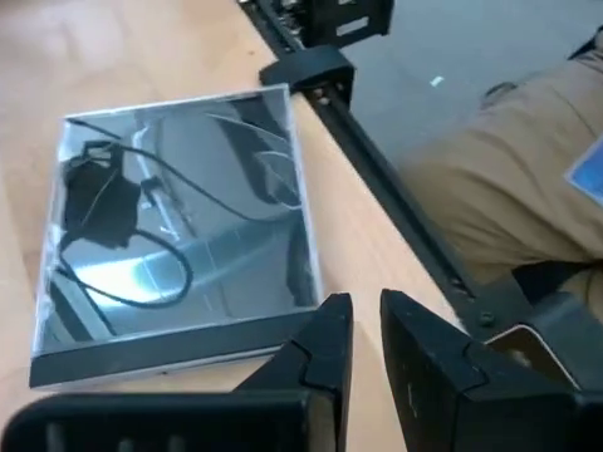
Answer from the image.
Calculate the distance from the surface at x=83, y=258 to the surface at x=87, y=285. Reply in plain English.
Estimated: 1.4 centimeters.
When you look at this picture and think about how far things are from the camera, which would you say is nearer, the surface at x=366, y=171 or the surface at x=83, y=258? Reply in plain English.
The surface at x=83, y=258 is the nearer one.
what depth is the surface at x=42, y=296 at
Reply in plain English.
The surface at x=42, y=296 sits about 18.3 centimeters away.
How far off is the surface at x=87, y=285 from whoever took this picture? Reply in plain English.
Roughly 18.6 centimeters from the viewpoint.
Pick the farther one: the surface at x=485, y=416 or the surface at x=20, y=362. Reply in plain English.
The surface at x=20, y=362 is farther.
How far does the camera sit from the surface at x=92, y=62? Reply in plain English.
Roughly 27.8 centimeters from the viewpoint.
Can you measure the surface at x=366, y=171 to the surface at x=20, y=362? Reply in plain English.
Around 19.8 centimeters, point to point.
How far do you reckon the surface at x=42, y=296 is from the surface at x=92, y=62? Reply in plain English.
About 17.1 centimeters.
